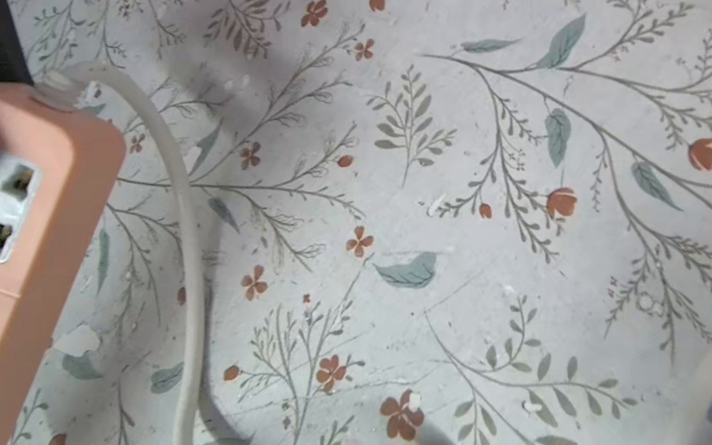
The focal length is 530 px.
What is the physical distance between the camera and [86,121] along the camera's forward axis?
0.211 meters

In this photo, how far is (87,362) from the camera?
0.306 meters

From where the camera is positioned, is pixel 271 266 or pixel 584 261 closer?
pixel 584 261

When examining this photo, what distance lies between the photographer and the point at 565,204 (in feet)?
0.616

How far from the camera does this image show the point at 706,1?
0.177m

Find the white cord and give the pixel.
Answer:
[189, 293]

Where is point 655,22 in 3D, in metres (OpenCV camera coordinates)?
(0.119, -0.075, 0.186)

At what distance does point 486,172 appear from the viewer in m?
0.211

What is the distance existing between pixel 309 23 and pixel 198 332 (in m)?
0.156

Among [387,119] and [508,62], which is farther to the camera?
[387,119]

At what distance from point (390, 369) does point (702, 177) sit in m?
0.135

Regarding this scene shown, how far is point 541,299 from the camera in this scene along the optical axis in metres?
0.184

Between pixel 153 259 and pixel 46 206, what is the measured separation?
102mm

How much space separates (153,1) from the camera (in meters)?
0.382

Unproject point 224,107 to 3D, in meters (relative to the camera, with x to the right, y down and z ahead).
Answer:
(-0.067, -0.060, 0.311)

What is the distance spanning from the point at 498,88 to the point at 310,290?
11.6cm

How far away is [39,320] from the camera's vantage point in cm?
22.0

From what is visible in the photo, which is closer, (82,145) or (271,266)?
(82,145)
